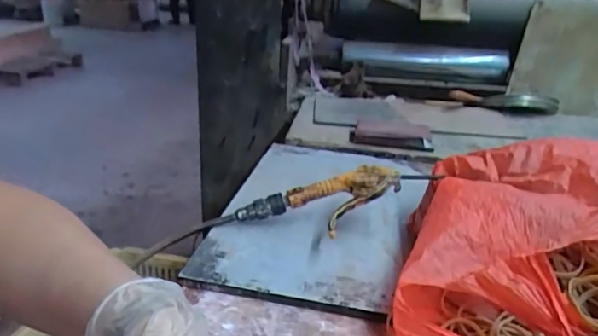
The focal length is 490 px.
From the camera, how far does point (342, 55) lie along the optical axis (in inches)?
55.31

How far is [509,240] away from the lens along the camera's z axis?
45.2cm

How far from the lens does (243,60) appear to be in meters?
1.12

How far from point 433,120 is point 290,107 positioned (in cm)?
38.6

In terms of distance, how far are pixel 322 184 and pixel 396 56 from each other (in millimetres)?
867

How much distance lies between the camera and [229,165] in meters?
1.27

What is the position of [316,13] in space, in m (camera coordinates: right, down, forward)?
(0.044, -0.402, 1.276)

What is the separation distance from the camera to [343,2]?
3.973 ft

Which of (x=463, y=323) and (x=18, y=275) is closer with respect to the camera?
(x=18, y=275)

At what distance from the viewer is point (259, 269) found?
0.50 meters

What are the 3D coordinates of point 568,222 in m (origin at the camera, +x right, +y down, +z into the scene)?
(0.246, 0.049, 0.453)

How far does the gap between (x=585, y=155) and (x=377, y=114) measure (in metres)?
0.52

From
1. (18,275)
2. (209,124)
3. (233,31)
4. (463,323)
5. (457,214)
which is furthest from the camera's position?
(209,124)

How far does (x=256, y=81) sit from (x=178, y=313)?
91.8cm

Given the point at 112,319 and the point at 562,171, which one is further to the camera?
the point at 562,171

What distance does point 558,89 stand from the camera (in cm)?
124.9

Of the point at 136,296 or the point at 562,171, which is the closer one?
the point at 136,296

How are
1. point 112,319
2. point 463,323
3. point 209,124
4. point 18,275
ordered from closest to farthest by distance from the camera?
point 112,319 < point 18,275 < point 463,323 < point 209,124

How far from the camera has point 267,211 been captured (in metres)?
0.57

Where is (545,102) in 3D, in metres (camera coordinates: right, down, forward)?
(0.563, -0.149, 1.131)

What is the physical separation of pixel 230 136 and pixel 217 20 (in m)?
0.28

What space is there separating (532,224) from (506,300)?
10.5 centimetres

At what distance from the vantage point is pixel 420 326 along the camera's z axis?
0.39 m
